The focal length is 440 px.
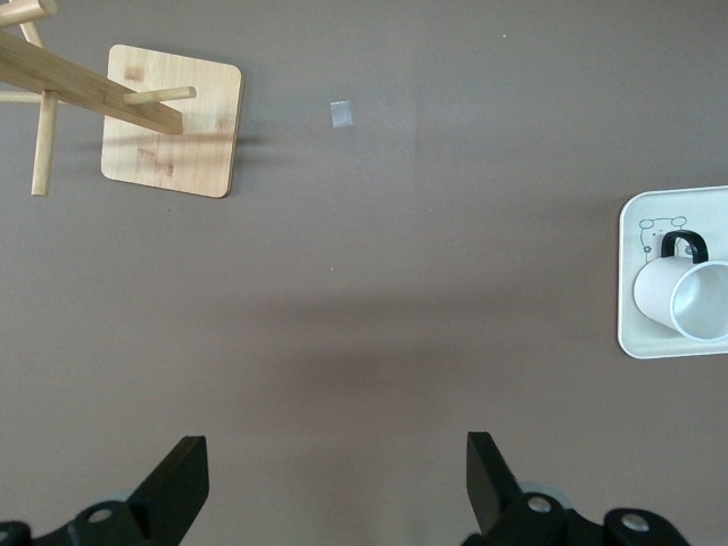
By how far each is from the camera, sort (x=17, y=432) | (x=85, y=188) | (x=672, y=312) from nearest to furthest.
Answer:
1. (x=672, y=312)
2. (x=85, y=188)
3. (x=17, y=432)

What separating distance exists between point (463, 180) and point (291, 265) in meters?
0.243

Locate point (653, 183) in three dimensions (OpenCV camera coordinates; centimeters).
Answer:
(36.0, -11.9, 55.0)

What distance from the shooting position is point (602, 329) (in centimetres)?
57.9

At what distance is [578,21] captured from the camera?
52.2 centimetres

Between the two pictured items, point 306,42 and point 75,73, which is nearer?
point 75,73

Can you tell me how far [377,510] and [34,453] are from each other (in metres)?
0.485

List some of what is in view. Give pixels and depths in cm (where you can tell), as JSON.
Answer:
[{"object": "rack", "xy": [172, 135], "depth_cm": 54.1}, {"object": "tray", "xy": [637, 341], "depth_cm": 57.9}, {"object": "cup", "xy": [683, 296]}]

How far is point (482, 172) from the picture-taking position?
0.550 meters

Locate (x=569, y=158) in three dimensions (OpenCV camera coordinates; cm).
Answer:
(25.2, -14.9, 54.7)

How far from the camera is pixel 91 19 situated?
20.77 inches

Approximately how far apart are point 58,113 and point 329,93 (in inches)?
13.34

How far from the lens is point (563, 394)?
1.942 ft

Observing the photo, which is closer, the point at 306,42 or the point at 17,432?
the point at 306,42

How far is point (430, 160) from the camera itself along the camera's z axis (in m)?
0.548

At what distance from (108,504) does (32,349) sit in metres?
0.621

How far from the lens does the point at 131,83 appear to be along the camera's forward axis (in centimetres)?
53.2

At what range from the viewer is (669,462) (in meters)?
0.606
